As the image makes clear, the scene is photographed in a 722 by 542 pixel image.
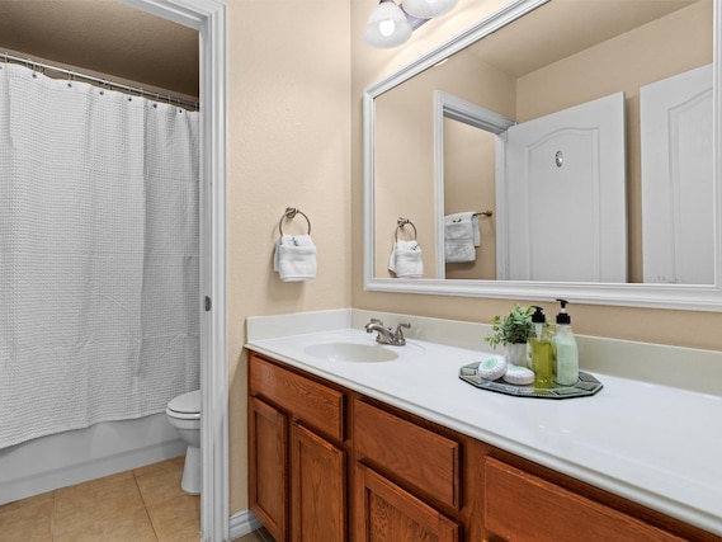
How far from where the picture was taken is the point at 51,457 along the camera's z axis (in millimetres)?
2014

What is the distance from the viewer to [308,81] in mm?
1835

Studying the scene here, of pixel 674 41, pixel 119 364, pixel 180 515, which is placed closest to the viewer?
pixel 674 41

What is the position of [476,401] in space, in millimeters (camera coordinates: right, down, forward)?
(247, 280, 875)

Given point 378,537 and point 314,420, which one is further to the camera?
point 314,420

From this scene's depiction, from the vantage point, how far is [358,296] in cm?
195

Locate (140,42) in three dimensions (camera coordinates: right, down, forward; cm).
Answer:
(-128, -132, 234)

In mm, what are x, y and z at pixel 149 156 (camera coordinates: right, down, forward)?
(-1221, -658, 2328)

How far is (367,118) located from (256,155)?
0.55 metres

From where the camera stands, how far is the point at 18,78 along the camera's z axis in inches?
75.3

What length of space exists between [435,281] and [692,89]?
0.92 meters

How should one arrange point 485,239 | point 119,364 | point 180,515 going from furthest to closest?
point 119,364
point 180,515
point 485,239

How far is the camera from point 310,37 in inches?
72.6

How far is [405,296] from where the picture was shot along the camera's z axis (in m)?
1.72

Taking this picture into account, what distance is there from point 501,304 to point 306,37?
1443 millimetres

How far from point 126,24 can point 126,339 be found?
5.60ft

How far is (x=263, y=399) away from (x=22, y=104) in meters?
1.84

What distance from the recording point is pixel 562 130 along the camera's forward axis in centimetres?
122

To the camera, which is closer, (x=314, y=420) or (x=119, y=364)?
(x=314, y=420)

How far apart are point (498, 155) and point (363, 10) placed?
3.50 feet

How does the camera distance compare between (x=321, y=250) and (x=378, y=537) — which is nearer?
(x=378, y=537)

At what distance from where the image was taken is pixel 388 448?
982 mm

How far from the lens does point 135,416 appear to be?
225 centimetres
